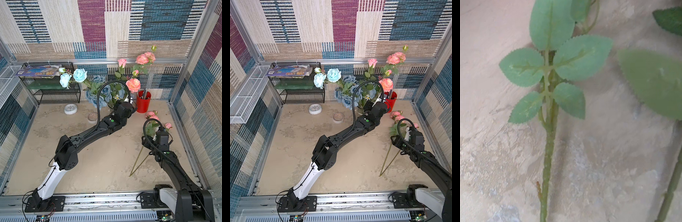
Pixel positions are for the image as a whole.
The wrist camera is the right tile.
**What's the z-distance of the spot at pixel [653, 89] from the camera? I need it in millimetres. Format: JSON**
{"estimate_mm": 167}

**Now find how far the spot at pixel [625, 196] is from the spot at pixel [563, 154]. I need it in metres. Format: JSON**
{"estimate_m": 0.052}

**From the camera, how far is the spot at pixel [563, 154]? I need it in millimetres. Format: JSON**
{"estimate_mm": 187}

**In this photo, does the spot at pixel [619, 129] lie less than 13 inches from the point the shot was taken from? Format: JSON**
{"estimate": true}

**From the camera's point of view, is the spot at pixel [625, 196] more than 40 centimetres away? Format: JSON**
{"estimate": false}

